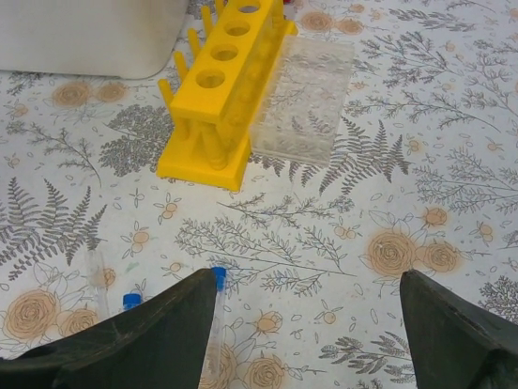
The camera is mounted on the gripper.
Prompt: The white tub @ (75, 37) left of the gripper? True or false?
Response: True

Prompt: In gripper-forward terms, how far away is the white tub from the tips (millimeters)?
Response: 311 millimetres

